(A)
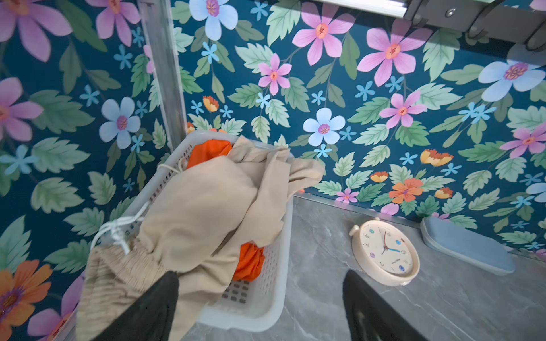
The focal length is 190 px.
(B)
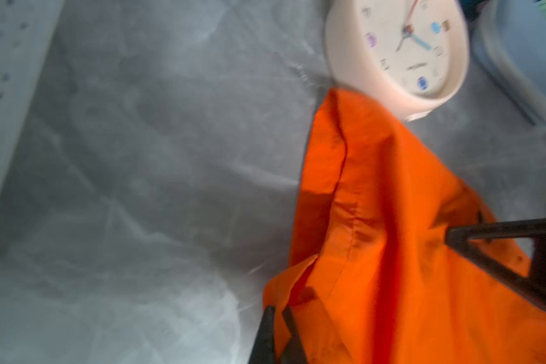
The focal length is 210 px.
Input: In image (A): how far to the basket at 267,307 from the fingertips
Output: Measured from the fingertips, the basket at 267,307 is 19.6 cm away.
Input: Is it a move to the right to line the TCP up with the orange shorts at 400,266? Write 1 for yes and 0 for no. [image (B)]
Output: 1
